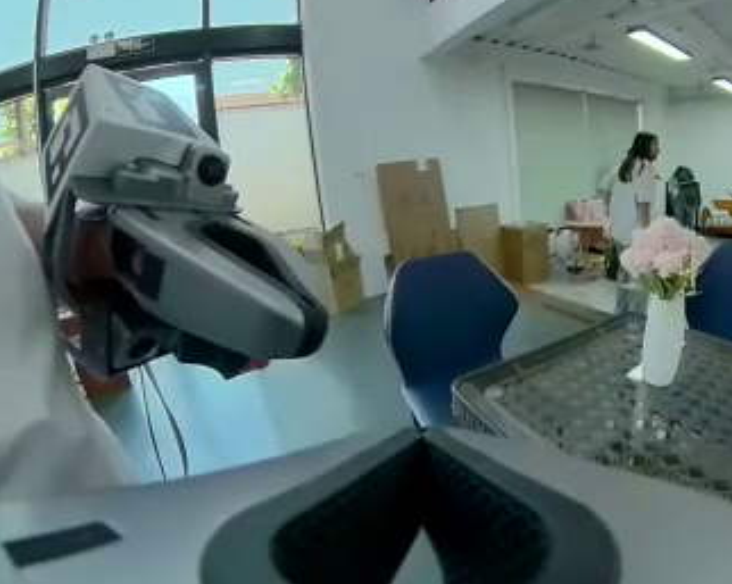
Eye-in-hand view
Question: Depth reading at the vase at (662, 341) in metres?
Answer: 0.47 m

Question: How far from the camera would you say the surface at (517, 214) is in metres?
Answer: 3.96 m

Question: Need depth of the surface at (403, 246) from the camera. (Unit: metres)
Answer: 3.33 m

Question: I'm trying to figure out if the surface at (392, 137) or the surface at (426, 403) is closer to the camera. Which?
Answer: the surface at (426, 403)

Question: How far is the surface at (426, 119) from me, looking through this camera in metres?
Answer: 3.31 m

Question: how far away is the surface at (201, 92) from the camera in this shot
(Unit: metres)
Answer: 2.86 m

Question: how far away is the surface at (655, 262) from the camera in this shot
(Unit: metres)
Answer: 0.42 m

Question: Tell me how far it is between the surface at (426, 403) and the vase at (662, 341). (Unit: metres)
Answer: 0.71 m

